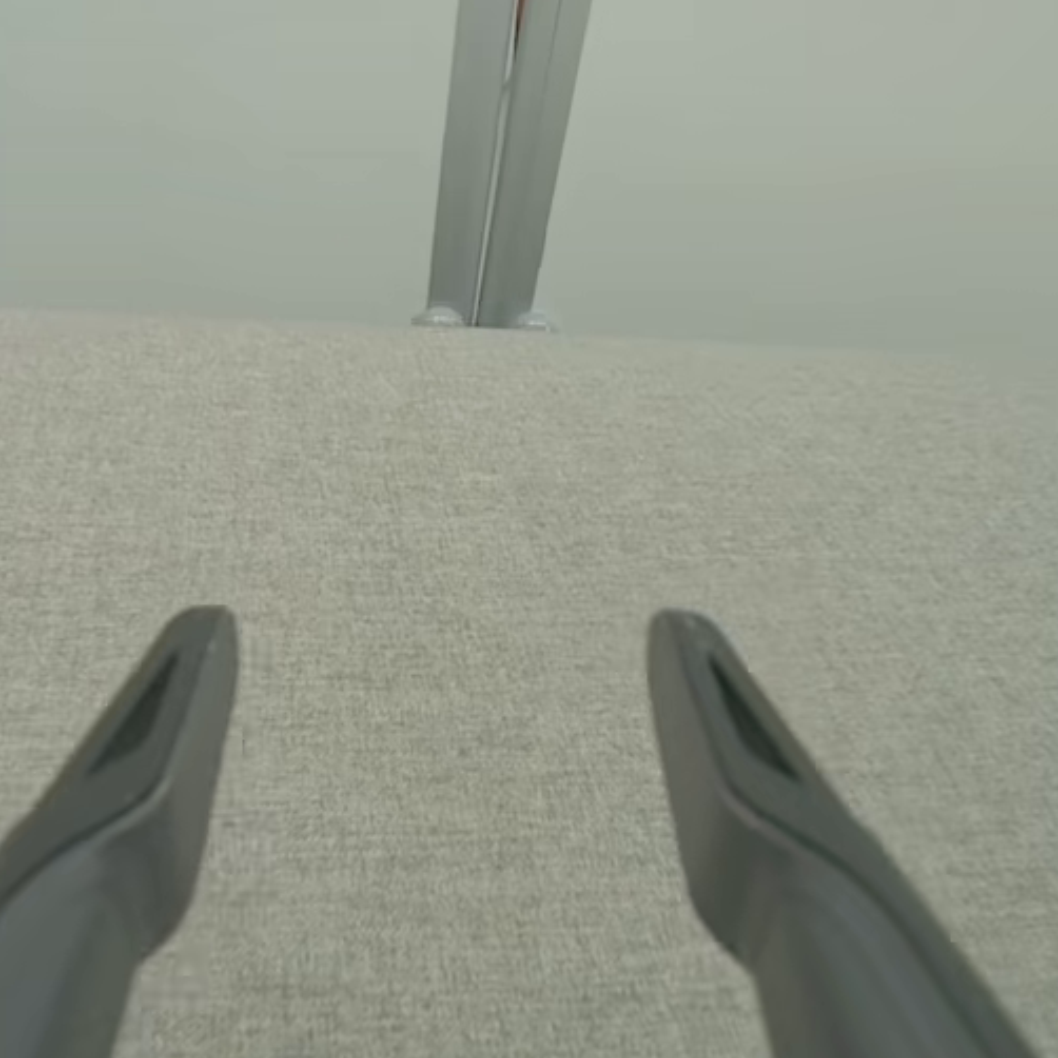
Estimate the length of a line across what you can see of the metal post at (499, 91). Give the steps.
Real size ≈ 7.4 cm
Opposite edges: (449, 86), (572, 100)
Size in pixels = √((572 - 449)² + (100 - 86)²) = 124 px
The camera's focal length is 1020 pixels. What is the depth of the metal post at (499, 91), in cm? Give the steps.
Depth = focal length · real size / size in pixels = 1020 · 7.4 / 124 = 60.9 cm
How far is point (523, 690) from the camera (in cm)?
21.7
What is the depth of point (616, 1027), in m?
0.162
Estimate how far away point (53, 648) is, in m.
0.214
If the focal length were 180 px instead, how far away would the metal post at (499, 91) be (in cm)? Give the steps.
Depth = focal length · real size / size in pixels = 180 · 7.4 / 124 = 10.7 cm
